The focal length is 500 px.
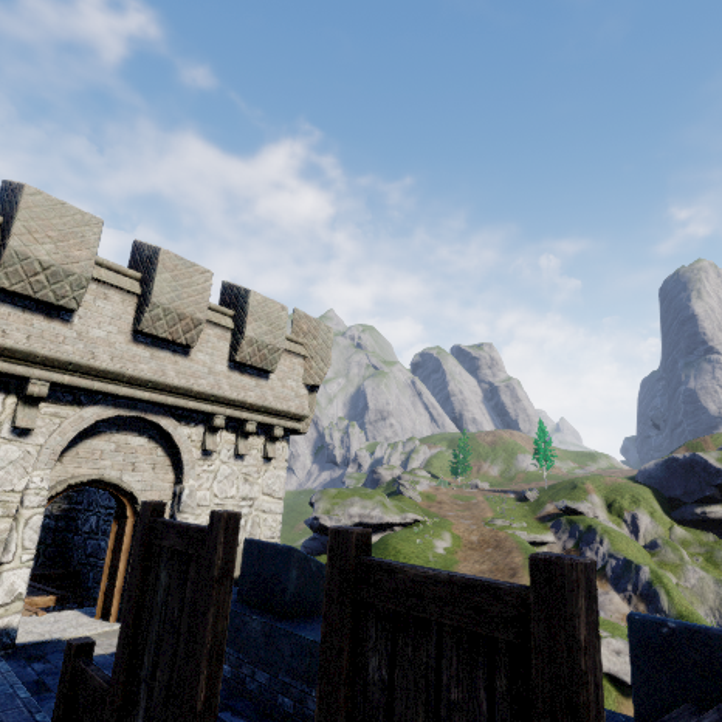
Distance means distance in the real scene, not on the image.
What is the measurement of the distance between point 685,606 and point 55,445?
48656 mm

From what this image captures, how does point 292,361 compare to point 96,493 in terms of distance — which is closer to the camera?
point 292,361

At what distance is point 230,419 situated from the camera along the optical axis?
41.1 feet

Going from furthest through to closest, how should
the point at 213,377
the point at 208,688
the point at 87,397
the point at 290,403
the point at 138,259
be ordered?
the point at 290,403, the point at 213,377, the point at 138,259, the point at 87,397, the point at 208,688

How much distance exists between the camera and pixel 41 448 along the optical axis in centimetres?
908

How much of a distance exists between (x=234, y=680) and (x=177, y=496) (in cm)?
491

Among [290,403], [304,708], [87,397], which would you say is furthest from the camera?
[290,403]

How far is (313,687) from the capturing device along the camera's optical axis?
20.2 feet

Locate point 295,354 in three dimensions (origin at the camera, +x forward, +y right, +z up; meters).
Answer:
(14.15, -1.88, 0.20)

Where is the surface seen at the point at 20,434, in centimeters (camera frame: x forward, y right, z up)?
(886, -600, -129)

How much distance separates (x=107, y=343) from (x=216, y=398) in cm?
282

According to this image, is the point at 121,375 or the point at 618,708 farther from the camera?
the point at 618,708

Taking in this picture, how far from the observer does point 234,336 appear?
12.2 metres

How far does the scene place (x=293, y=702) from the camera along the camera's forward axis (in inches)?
250

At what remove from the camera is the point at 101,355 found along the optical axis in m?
9.65

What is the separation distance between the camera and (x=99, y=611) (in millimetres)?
10464

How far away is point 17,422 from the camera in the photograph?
867 cm

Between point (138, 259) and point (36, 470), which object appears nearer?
point (36, 470)

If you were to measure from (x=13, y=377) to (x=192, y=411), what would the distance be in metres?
3.68

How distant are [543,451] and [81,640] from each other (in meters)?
75.9

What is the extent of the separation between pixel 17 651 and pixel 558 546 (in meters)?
57.4

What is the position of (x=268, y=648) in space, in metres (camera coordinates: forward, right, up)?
(6.90, -1.27, -3.94)

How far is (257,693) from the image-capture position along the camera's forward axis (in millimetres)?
6875
